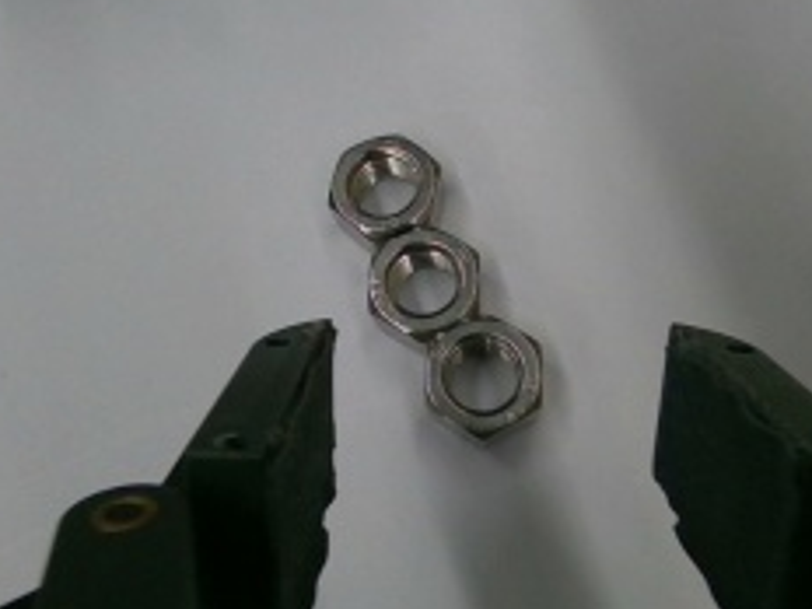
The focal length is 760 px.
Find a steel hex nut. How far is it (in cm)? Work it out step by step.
Pixel: (421, 250)
Edge pixels: (423, 229), (423, 341)
Apparent span = 341 - 229 = 112 px
Actual span ≈ 2.2 cm
Distance from the camera = focal length · actual span / apparent span = 760 · 2.2 / 112 = 14.9 cm
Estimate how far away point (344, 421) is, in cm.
14.6
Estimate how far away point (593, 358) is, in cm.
14.4
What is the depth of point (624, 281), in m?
0.15
